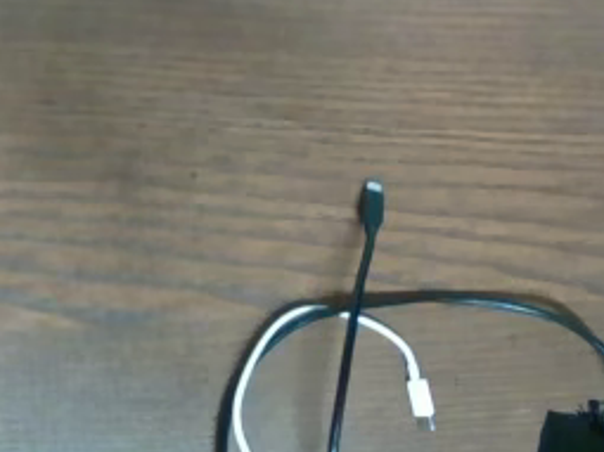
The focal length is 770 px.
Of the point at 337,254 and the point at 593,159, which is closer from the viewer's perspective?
the point at 337,254

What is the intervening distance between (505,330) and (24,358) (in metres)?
0.238

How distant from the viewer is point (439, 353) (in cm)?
39.8

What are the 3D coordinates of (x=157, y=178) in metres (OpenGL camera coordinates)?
(-0.072, 0.023, -0.373)

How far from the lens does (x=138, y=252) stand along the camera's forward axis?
36.4cm

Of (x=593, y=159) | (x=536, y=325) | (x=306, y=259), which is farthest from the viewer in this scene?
(x=593, y=159)

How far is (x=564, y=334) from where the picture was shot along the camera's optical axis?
16.47 inches

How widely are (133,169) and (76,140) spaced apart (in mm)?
31

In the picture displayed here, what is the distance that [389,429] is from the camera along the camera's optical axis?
0.384 m

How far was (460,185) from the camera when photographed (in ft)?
1.367

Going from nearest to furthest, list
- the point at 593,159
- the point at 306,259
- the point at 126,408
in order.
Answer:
the point at 126,408 < the point at 306,259 < the point at 593,159

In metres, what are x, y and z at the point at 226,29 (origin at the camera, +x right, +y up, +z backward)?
(-0.040, 0.103, -0.395)

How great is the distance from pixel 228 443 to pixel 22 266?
0.414ft

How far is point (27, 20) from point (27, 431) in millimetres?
198

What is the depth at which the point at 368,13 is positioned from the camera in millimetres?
419

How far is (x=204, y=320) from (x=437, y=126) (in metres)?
0.162

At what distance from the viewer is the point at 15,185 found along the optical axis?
0.353 metres

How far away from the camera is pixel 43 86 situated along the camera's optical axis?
1.195 feet

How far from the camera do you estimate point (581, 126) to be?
1.454ft

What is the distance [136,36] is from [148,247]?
0.108m

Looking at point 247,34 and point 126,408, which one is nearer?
point 126,408

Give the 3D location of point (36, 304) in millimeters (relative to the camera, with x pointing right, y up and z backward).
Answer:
(-123, -36, -348)
